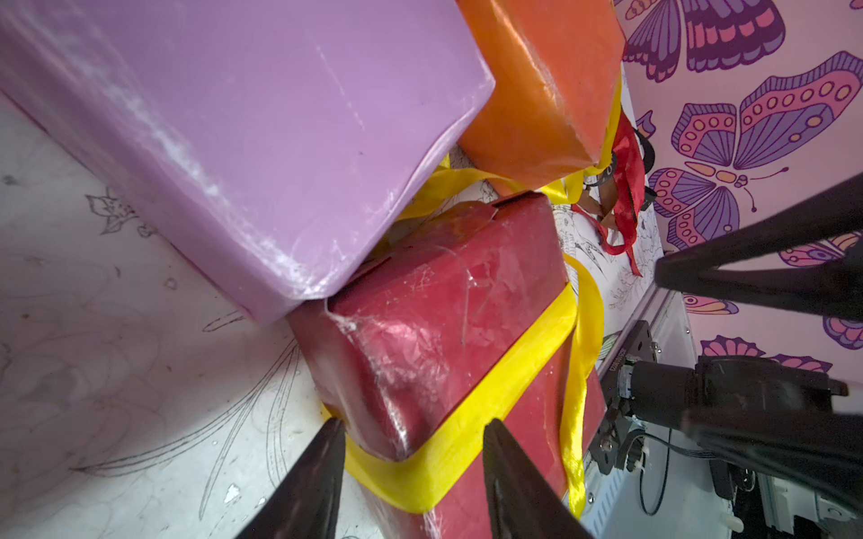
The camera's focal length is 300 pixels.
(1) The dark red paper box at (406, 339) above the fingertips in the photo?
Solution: Yes.
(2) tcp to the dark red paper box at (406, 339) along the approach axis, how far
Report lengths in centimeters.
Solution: 1.7 cm.
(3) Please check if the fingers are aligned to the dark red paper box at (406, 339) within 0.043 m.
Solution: Yes.
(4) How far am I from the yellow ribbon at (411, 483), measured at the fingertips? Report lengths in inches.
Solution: 0.7 in.
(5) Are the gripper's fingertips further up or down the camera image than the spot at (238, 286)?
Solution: Down.
